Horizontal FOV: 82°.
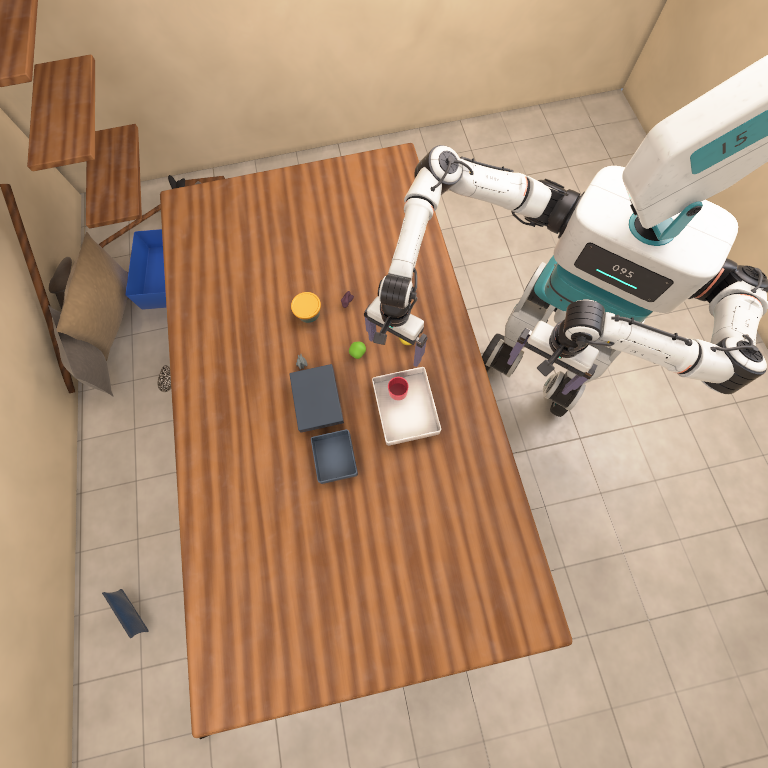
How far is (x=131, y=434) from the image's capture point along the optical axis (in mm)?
2142

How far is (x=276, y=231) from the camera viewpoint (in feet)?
5.012

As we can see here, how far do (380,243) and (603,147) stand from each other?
1997 mm

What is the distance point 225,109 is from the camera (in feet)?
7.784

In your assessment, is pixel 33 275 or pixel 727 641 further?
pixel 33 275

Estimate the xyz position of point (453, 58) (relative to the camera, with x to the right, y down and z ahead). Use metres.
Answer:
(0.377, -1.767, 2.384)

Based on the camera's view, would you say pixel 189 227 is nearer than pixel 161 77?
Yes

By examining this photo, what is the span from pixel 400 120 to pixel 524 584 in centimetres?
262.8

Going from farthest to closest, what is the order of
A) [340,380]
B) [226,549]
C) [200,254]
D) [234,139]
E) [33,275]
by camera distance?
[234,139] > [33,275] > [200,254] > [340,380] > [226,549]

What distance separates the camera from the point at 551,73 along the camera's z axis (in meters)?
2.595

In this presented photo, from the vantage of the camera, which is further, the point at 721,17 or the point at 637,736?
the point at 721,17

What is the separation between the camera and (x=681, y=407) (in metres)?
2.101

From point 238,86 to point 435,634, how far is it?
2.621 m

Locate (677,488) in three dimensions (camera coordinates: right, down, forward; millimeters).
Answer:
(1322, 471, 1978)

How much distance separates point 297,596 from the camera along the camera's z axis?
1.142 metres

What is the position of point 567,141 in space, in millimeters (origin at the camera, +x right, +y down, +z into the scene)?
(1115, -1474, 2669)

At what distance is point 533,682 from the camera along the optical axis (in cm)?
174.9

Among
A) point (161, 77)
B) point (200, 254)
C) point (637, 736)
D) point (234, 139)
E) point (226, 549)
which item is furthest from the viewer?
point (234, 139)

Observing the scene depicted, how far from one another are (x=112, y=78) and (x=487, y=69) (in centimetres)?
195.4

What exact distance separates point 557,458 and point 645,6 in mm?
2458

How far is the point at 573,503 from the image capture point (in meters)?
1.971

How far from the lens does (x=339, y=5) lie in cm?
203.7

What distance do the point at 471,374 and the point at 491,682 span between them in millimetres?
1303
